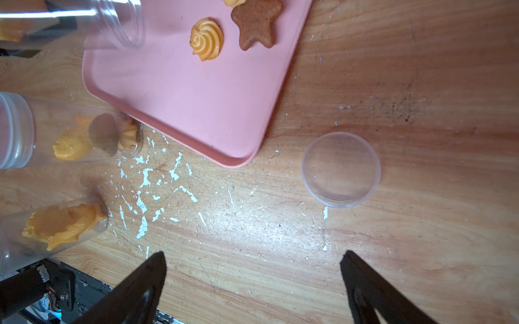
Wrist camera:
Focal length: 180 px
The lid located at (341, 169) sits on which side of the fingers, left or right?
right
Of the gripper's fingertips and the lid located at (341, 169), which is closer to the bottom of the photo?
the gripper's fingertips
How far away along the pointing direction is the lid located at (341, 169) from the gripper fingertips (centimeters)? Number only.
8
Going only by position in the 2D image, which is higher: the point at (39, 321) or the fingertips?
the fingertips
